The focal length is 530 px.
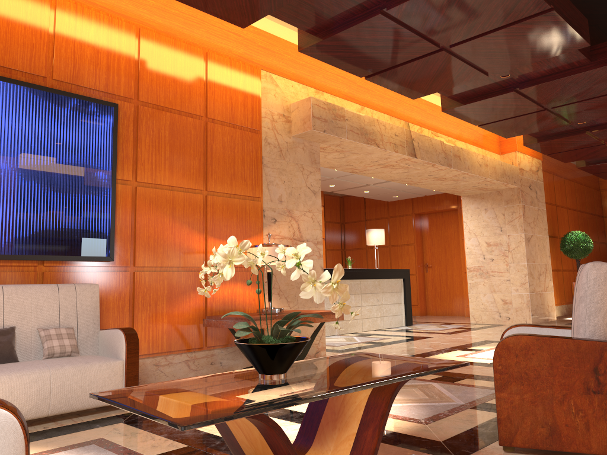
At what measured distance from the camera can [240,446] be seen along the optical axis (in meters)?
2.17

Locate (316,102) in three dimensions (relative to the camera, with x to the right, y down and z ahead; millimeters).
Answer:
(165, -1281, 6486)

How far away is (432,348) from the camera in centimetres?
697

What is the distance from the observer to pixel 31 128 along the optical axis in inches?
169

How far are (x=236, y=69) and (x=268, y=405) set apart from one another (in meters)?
4.88

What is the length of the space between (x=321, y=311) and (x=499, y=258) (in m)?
6.76

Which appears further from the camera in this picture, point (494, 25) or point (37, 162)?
point (494, 25)

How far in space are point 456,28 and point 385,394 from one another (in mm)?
3876

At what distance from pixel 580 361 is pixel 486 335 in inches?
244

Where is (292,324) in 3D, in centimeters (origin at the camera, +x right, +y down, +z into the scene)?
(-5, 53, 237)

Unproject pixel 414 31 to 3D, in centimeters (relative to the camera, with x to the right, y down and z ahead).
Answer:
(109, -171, 514)

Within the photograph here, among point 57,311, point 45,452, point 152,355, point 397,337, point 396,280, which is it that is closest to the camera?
point 45,452

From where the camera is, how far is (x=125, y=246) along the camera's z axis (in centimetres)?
480

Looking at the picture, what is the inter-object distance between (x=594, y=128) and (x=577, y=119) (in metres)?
0.92

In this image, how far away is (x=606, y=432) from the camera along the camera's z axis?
251 centimetres

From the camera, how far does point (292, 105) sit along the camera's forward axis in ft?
21.8

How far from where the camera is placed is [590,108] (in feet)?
24.8

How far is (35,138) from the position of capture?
4299 mm

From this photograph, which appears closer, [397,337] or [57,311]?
[57,311]

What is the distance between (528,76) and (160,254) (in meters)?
4.88

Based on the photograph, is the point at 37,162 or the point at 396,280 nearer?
the point at 37,162

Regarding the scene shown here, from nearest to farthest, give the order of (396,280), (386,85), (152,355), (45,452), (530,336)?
(530,336), (45,452), (152,355), (386,85), (396,280)

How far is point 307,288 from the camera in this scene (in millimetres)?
2084
